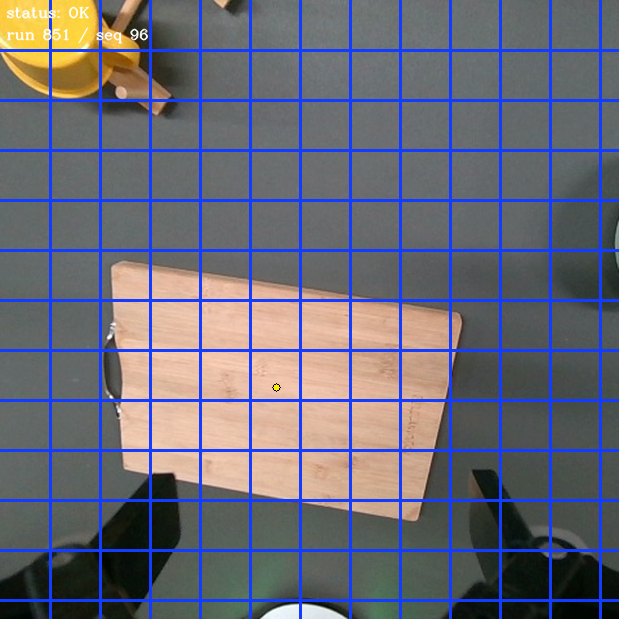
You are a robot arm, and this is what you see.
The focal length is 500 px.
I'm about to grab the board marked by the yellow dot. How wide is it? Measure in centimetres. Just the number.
32.5
